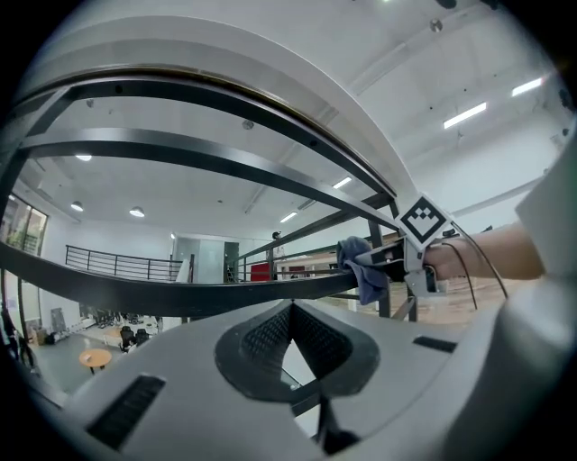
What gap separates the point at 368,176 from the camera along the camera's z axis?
1.700 feet

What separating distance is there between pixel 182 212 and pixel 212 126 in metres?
4.162

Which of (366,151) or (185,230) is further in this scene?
(185,230)

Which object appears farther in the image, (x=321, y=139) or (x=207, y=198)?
(x=207, y=198)

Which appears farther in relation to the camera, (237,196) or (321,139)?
(237,196)

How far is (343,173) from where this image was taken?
13.384 feet

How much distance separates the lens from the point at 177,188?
4.248 meters

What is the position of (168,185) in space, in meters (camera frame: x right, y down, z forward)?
(-4.663, -1.777, 3.980)

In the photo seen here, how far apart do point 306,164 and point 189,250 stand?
7059 millimetres

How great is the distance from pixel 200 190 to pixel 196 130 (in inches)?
107.39

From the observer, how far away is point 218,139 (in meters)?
2.795

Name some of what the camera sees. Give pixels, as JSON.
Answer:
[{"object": "cloth", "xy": [362, 267]}, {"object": "bar", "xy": [135, 293]}]

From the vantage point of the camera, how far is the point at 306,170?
401.2cm

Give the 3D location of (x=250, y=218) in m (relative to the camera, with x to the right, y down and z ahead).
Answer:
(-2.061, -0.719, 6.697)

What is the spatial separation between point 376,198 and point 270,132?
3.165 m

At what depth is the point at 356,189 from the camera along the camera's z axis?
184.41 inches

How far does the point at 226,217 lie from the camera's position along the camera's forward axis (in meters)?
6.070

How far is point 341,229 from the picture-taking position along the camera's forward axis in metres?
5.421
